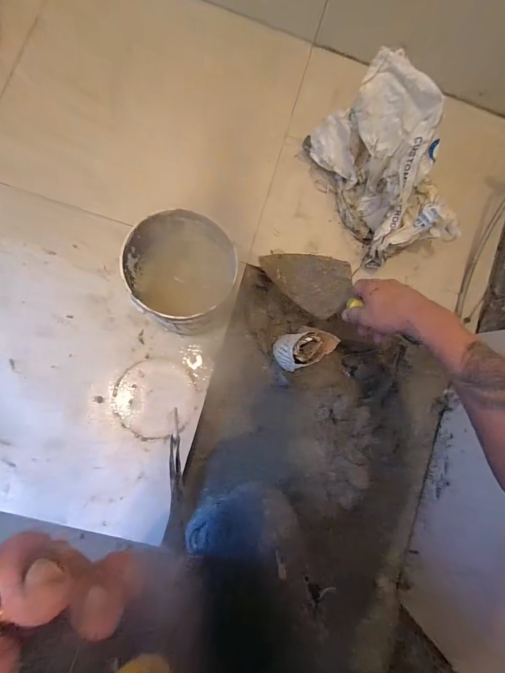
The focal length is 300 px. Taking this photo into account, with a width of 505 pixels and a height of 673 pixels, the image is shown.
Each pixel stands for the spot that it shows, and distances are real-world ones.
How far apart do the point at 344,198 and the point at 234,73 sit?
0.425m

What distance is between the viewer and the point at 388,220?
0.581 metres

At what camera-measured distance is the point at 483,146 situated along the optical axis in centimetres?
80.0

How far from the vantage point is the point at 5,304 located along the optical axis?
0.585 meters

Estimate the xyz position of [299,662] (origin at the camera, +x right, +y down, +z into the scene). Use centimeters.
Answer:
(5.9, 40.6, 37.2)

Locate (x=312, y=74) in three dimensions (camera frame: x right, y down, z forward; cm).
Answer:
(14.8, -64.3, 73.4)

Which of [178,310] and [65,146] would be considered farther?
[65,146]

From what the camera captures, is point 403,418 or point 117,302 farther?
point 403,418

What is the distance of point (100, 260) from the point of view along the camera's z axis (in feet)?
2.016

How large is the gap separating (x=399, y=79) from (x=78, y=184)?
0.638 m

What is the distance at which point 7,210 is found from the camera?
597 millimetres

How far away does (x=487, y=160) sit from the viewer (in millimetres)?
800

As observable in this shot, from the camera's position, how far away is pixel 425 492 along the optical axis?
667mm

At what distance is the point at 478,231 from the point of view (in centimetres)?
71.7

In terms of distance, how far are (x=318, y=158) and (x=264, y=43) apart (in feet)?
1.190

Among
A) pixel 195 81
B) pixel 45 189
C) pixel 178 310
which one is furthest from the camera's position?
pixel 195 81

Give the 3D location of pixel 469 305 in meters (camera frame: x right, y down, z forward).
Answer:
(0.504, -0.073, 0.694)

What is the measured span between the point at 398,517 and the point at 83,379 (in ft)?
2.459

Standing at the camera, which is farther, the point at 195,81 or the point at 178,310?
the point at 195,81

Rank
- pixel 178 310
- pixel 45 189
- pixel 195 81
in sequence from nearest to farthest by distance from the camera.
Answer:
pixel 178 310 < pixel 45 189 < pixel 195 81

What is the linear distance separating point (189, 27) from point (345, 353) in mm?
855

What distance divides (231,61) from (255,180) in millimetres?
328

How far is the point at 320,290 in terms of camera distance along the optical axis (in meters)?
0.529
